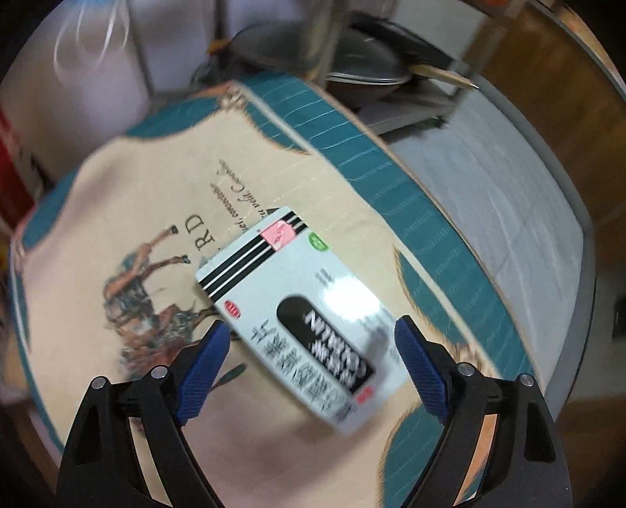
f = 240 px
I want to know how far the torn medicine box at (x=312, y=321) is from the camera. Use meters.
About 0.121m from the camera.
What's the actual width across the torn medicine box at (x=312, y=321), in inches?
roughly 2.6in
